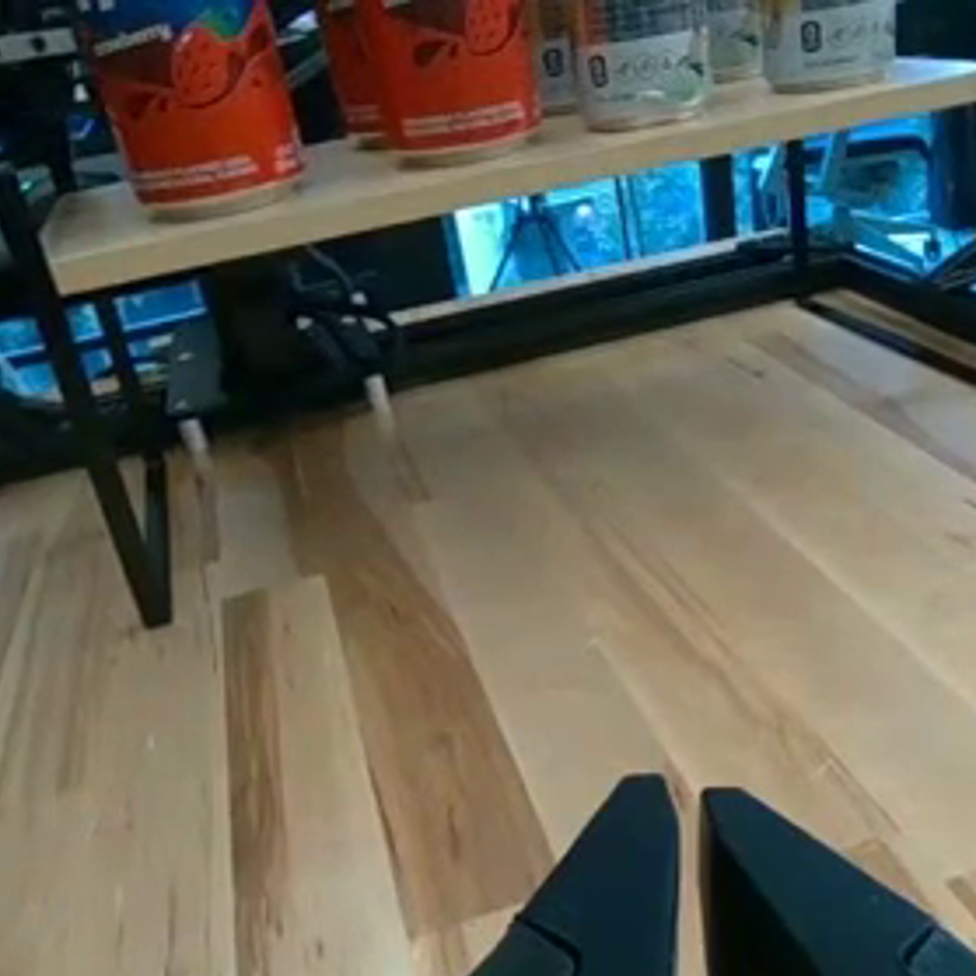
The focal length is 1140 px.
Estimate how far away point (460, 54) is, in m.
0.425
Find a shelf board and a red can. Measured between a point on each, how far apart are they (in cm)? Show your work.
Shelf board: at (110, 246), depth ~ 40.2 cm
Red can: at (453, 54), depth ~ 42.5 cm
Gap in the image plane ~ 14.4 cm
Depth gap = 42.5 - 40.2 = 2.3 cm
Total distance = sqrt(gap in the image plane**2 + depth gap**2) = sqrt(14.4**2 + 2.3**2) = 14.6 cm
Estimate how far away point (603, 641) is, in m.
0.407
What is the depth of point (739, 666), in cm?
38.2
